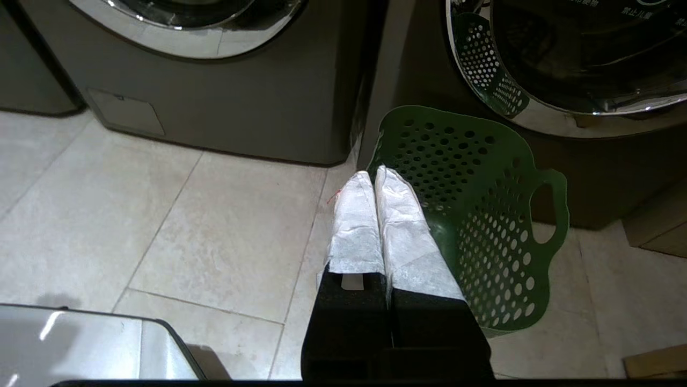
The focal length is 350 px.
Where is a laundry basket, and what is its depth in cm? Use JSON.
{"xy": [459, 155], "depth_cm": 70.2}
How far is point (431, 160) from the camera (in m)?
0.716
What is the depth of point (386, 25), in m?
0.583
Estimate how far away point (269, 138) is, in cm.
84.3
